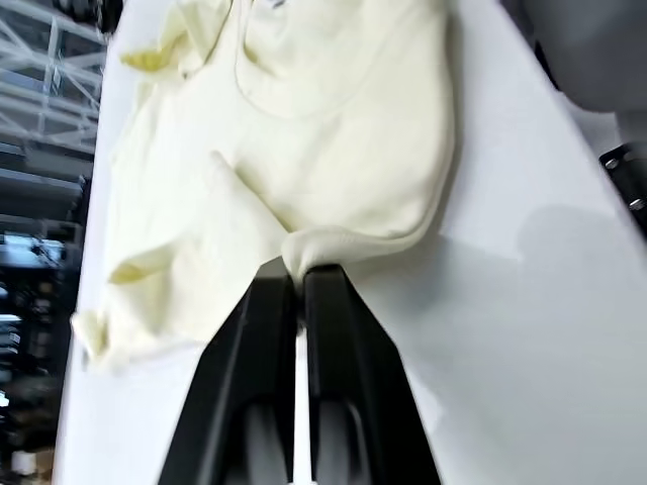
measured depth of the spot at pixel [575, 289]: 9 centimetres
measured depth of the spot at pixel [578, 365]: 8 centimetres
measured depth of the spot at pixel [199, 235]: 22 centimetres
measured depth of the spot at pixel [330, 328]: 6 centimetres
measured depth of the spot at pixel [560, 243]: 9 centimetres
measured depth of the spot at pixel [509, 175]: 10 centimetres
